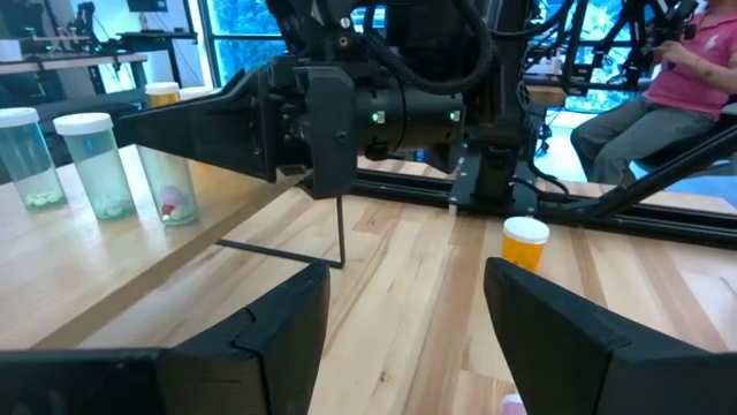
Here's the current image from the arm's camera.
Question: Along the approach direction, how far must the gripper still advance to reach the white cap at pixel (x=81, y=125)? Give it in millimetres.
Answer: 114 millimetres.

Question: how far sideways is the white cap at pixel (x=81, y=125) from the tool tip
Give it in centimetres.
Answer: 17.4 centimetres to the left.

